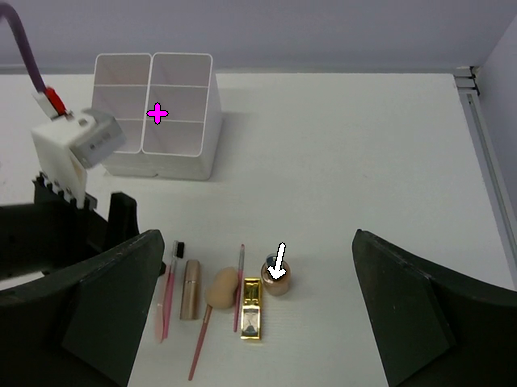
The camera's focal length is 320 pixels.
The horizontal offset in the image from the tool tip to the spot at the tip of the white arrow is 0.022 m to the right.
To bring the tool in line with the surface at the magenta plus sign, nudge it left.
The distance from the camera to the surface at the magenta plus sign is 0.511 m.
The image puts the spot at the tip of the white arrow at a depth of 0.371 m.
